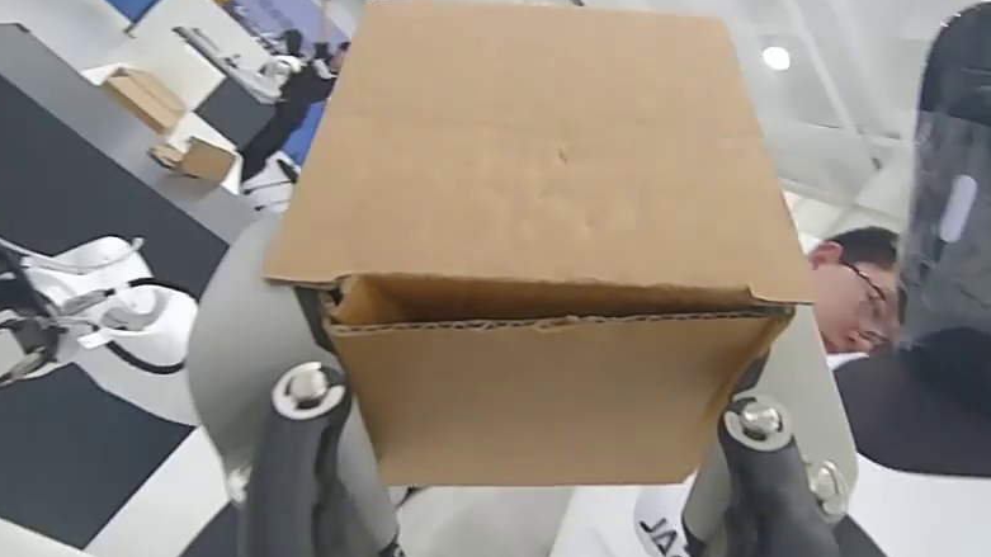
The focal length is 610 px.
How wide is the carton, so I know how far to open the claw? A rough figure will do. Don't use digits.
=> Eighty-four millimetres.
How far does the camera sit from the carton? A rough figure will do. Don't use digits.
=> One hundred two millimetres.
